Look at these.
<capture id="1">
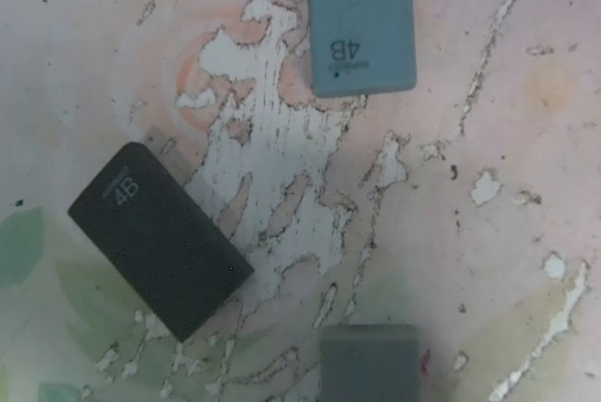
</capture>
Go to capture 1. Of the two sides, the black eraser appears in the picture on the left.
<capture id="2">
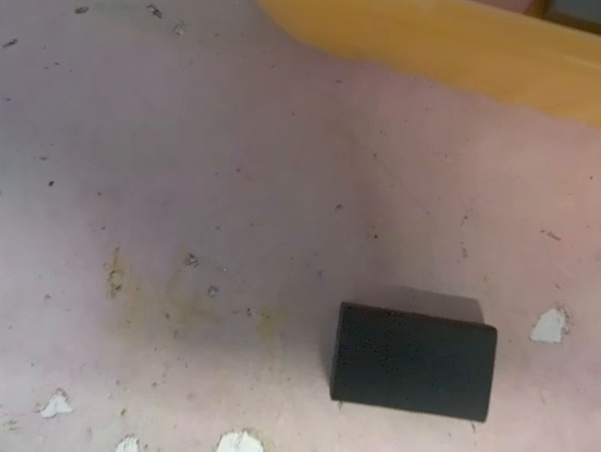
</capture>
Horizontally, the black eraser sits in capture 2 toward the right.
